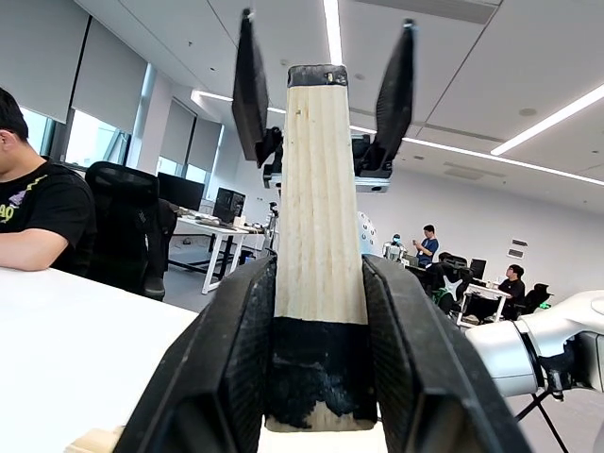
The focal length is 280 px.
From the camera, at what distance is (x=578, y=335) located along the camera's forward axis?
11.09 inches

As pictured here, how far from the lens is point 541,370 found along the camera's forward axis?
294mm

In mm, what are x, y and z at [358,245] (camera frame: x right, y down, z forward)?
(16, 0, 97)

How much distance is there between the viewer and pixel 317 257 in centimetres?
9.4

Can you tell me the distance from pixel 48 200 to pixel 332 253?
1.111m

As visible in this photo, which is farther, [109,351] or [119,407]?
[109,351]

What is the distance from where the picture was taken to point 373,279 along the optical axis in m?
0.078

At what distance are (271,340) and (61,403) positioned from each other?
18.58 inches

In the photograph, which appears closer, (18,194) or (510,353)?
(510,353)

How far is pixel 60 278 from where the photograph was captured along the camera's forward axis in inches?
30.30

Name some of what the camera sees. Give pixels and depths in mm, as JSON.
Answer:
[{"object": "wooden leg", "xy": [317, 188], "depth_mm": 109}]

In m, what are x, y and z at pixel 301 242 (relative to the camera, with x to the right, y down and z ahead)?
(-0.004, -0.001, 0.097)

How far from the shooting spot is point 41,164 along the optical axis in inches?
36.32

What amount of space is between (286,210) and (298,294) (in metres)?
0.033

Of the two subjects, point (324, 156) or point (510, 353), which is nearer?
point (324, 156)

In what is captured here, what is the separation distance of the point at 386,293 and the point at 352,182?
0.184ft

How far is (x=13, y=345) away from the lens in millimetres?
459

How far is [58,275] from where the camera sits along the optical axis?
795 millimetres
